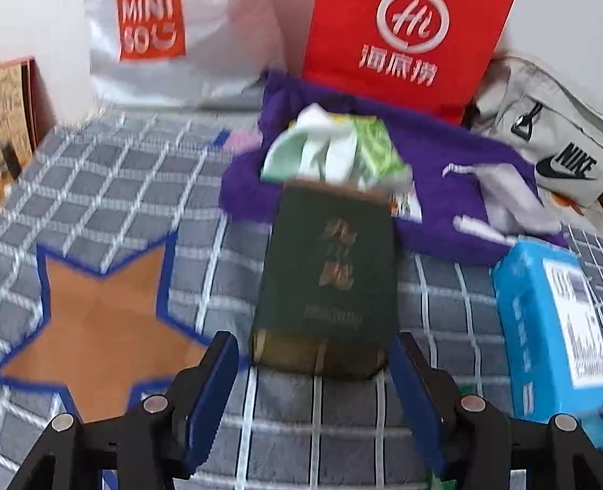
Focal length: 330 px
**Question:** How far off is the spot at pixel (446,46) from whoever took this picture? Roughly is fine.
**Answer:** 32cm

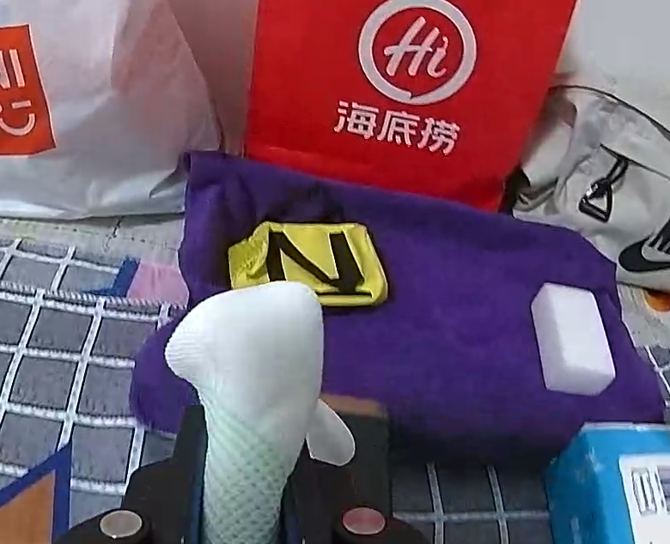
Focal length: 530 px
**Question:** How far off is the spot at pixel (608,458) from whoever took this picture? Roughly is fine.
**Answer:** 26cm

